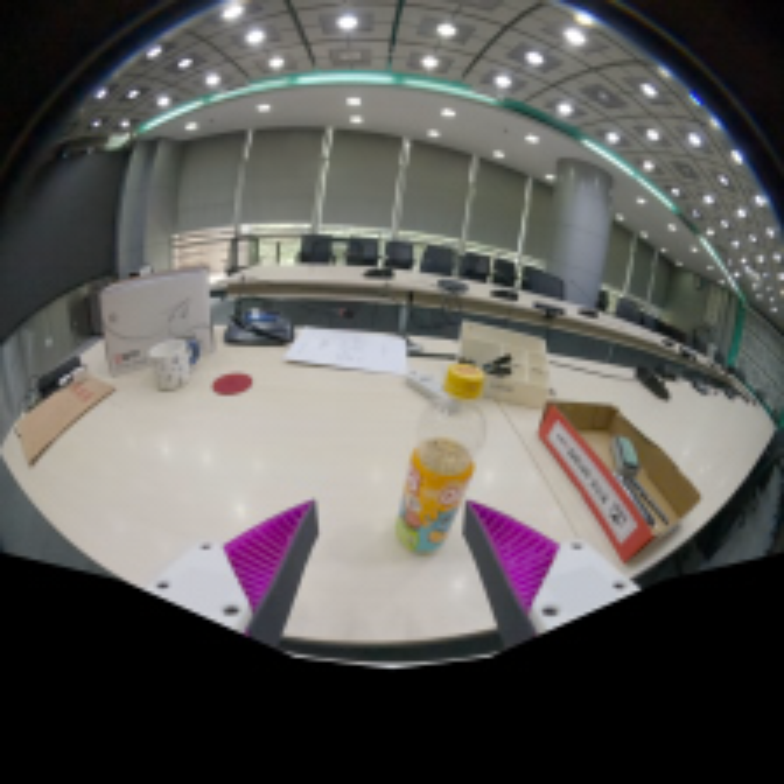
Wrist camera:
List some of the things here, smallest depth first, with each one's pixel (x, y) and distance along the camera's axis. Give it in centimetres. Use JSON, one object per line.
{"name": "orange juice bottle", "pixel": [449, 432], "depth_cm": 23.3}
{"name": "red cardboard box", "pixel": [575, 435], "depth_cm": 44.3}
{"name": "white mug", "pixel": [173, 362], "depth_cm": 49.9}
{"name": "red round coaster", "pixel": [232, 383], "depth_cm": 57.9}
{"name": "white box", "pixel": [526, 383], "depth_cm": 62.0}
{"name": "white paper sheet", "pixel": [327, 348], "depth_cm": 76.3}
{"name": "black desk phone", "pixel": [250, 323], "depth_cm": 77.7}
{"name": "black office chair", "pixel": [628, 309], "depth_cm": 313.7}
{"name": "black office chair", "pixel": [533, 281], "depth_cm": 323.4}
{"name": "black office chair", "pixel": [313, 246], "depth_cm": 434.9}
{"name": "black office chair", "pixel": [358, 250], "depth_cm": 454.4}
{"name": "black office chair", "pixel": [397, 253], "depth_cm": 481.7}
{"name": "black office chair", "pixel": [439, 260], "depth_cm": 494.5}
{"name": "black office chair", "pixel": [474, 267], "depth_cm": 523.3}
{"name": "black office chair", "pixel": [505, 271], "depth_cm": 565.7}

